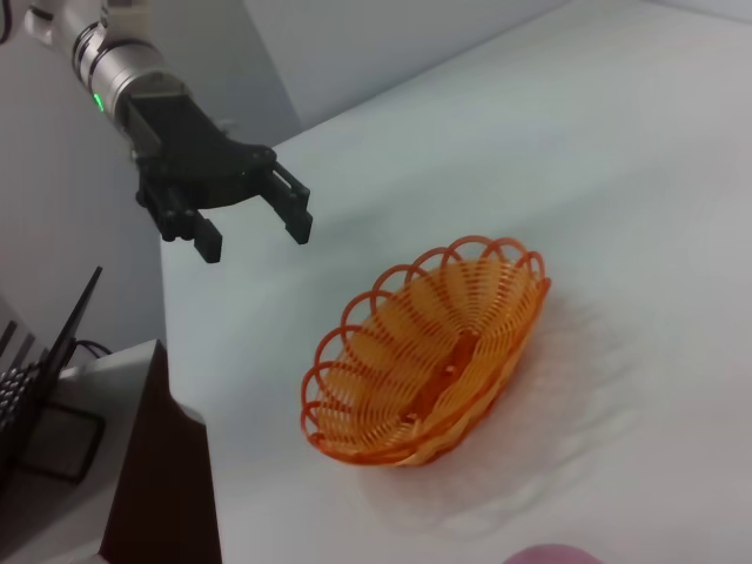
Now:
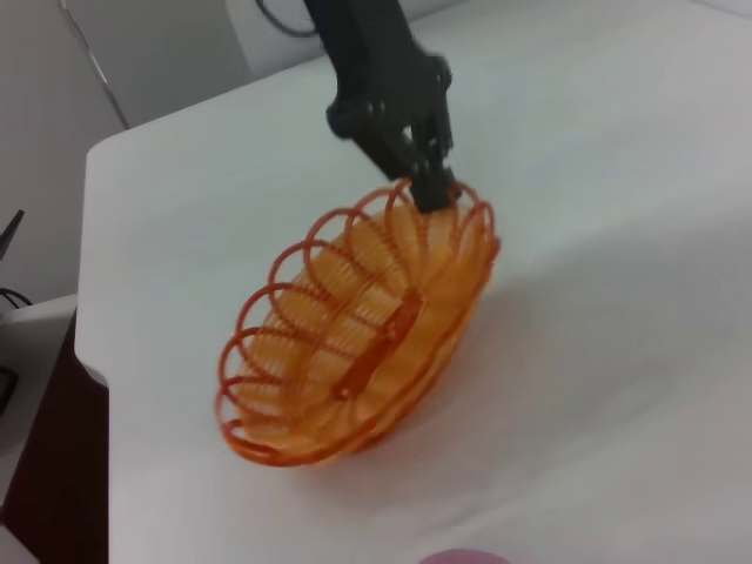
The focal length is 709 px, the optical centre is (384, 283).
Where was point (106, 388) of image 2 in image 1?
[202, 425]
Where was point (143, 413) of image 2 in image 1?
[233, 442]
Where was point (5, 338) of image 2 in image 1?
[90, 387]
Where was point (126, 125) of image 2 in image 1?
hidden
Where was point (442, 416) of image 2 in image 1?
[501, 427]
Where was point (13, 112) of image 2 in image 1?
[81, 177]
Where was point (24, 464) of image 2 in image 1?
[117, 503]
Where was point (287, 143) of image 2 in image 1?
[337, 187]
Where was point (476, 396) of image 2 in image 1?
[531, 407]
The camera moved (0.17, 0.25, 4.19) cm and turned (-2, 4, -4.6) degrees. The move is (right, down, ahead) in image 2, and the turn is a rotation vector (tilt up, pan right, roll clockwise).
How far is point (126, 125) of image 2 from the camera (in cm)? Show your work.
Same point in image 1: hidden, so can't triangulate
Estimated depth ≈ 113.1 cm
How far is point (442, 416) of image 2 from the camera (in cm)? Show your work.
Same point in image 1: (501, 427)
Lens distortion: small
With the camera's turn undone = (501, 427) rotated by (2, -4, 4.6) degrees = (439, 407)
Disparity in y = 407 - 416 = -9 px, too small to triangulate
Estimated depth ≈ 33.9 cm
